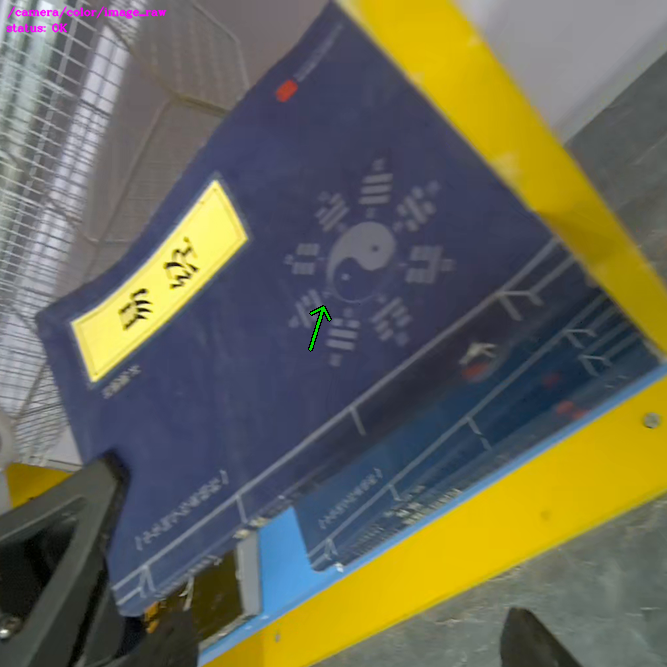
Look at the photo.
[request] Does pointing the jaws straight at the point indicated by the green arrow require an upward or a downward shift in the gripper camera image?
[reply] up
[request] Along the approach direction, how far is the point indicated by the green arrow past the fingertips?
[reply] 80 millimeters
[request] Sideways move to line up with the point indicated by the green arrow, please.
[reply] left 6 millimeters
